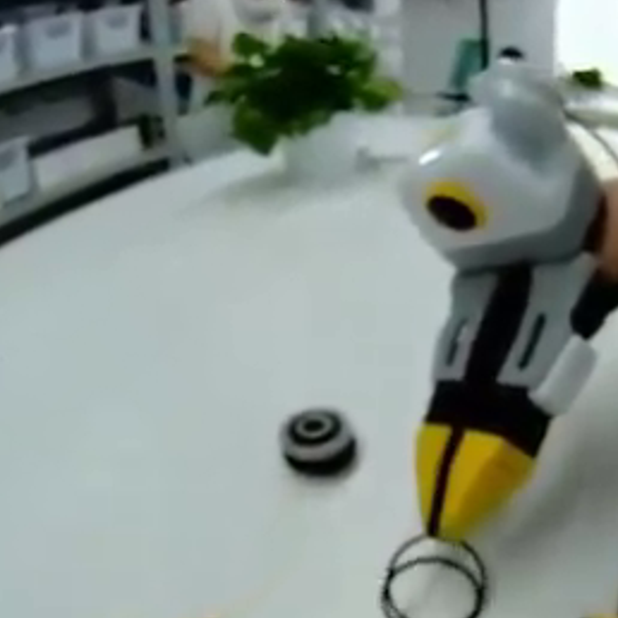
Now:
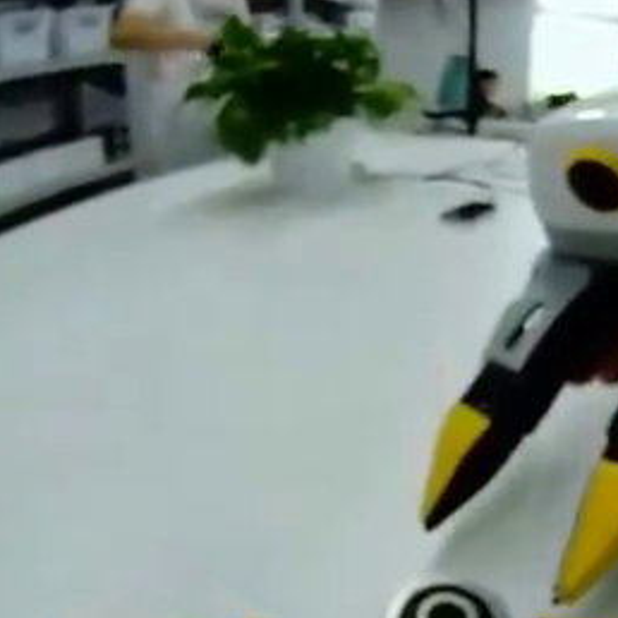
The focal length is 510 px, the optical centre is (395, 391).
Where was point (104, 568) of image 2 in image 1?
[134, 423]
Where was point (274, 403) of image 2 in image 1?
[254, 331]
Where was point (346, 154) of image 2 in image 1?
[350, 142]
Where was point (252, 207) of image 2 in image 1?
[264, 195]
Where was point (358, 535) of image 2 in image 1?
[287, 399]
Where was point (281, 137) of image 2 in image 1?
[288, 132]
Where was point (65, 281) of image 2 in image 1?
[112, 258]
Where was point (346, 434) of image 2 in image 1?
[296, 347]
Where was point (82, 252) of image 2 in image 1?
[124, 235]
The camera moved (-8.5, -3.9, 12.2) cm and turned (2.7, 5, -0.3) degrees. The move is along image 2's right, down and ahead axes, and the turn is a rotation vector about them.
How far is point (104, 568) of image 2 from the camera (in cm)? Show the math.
Same point in image 1: (134, 423)
Lens distortion: too large to triangulate
Depth by eye ≈ 18.1 cm
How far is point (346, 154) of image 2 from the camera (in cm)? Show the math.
Same point in image 1: (350, 142)
Lens distortion: too large to triangulate
Depth by eye ≈ 76.4 cm
